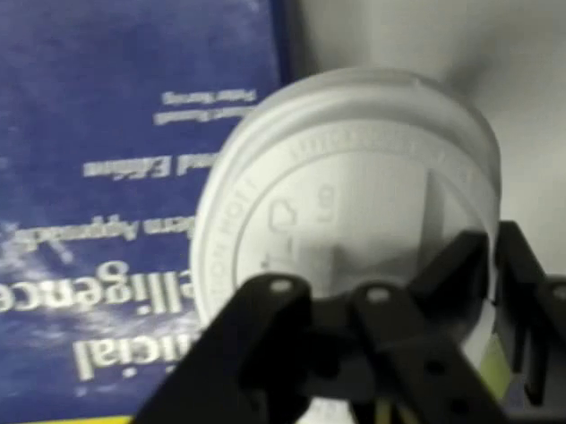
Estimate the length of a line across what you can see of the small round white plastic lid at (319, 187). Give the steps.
Actual size ~ 7.9 cm
Opposite edges: (197, 212), (497, 151)
Size in pixels = sqrt((497 - 197)**2 + (212 - 151)**2) = 306 px
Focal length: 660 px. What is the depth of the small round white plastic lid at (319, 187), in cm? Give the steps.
Depth = focal length * actual size / size in pixels = 660 * 7.9 / 306 = 17.0 cm
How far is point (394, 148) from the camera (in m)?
0.158
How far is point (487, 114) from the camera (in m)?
0.269
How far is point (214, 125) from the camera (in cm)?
22.4
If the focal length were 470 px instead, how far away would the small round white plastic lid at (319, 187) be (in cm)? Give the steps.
Depth = focal length * actual size / size in pixels = 470 * 7.9 / 306 = 12.1 cm
